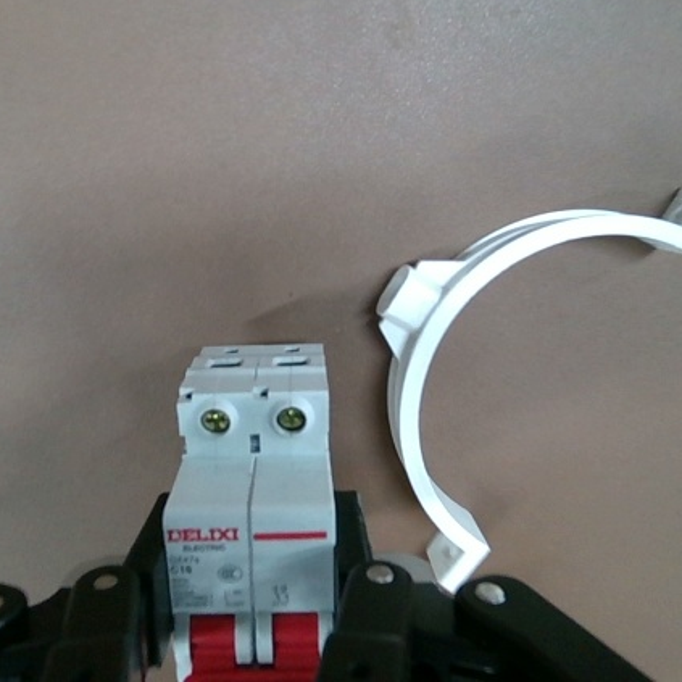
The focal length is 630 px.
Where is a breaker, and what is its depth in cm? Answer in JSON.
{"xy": [250, 508], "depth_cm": 13.5}
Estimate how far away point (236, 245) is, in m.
0.197
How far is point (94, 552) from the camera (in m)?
0.221
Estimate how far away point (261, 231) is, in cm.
19.6
